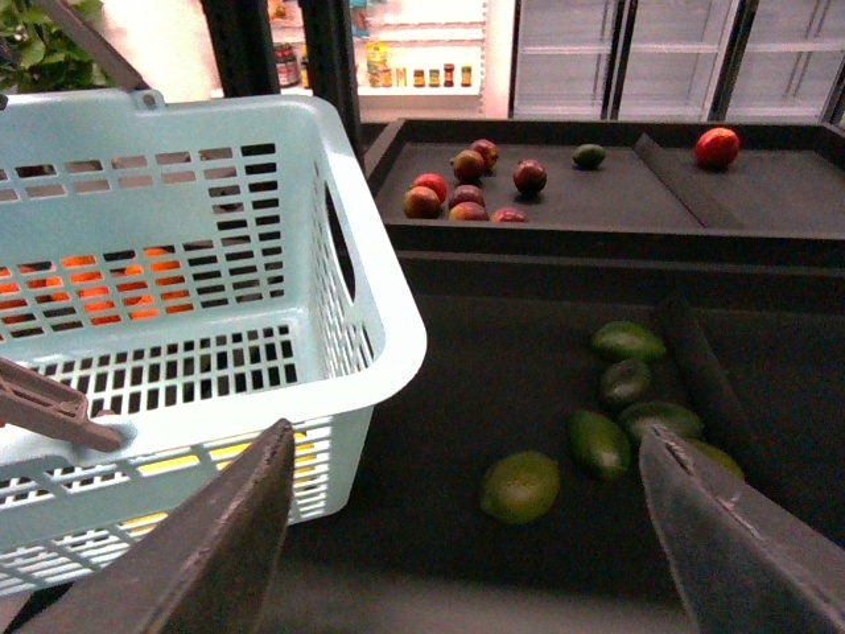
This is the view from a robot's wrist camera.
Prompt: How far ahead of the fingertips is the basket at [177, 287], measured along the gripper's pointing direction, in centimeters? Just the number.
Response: 32.4

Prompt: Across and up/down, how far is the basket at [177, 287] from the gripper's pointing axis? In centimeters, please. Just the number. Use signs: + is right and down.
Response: (-21.7, 12.6)

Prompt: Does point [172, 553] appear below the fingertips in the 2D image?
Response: yes

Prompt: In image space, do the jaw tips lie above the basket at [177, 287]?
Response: no

